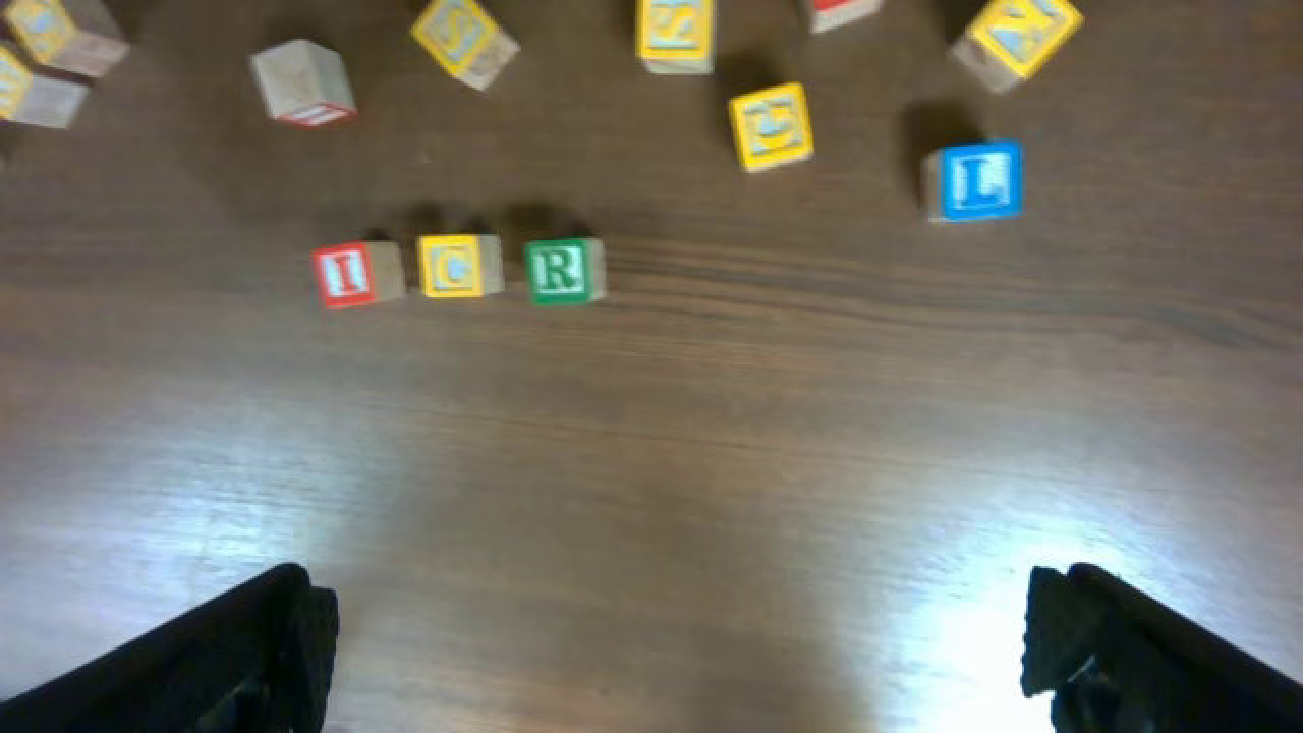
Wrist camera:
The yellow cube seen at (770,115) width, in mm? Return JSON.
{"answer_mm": 32}
